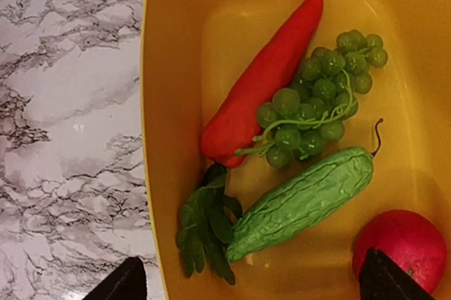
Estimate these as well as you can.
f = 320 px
Q1. The bumpy green cucumber at (298,204) closer than 30 cm to the fingertips? (Y/N)
A1. Y

